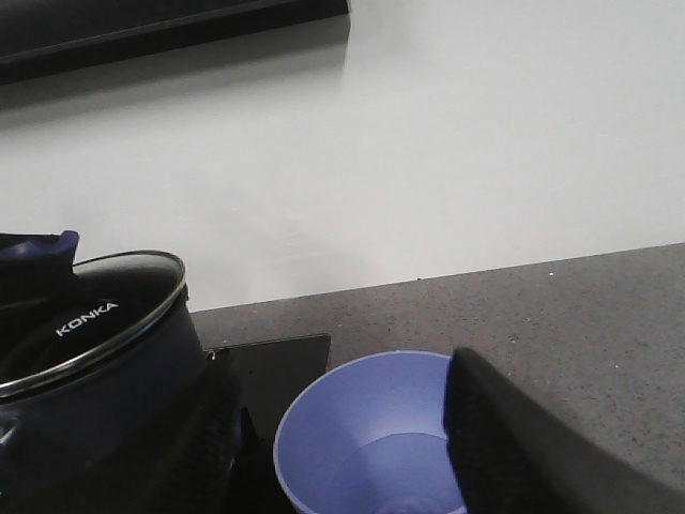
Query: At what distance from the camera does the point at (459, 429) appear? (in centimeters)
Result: Close to 10.5cm.
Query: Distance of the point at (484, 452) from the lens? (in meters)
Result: Roughly 0.091m.
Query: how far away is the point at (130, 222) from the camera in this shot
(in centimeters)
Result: Depth: 63.5cm.
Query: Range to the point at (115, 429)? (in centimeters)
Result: Close to 32.5cm.
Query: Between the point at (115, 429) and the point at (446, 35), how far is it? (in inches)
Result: That's roughly 18.0in.
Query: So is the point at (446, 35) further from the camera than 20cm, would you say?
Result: Yes.
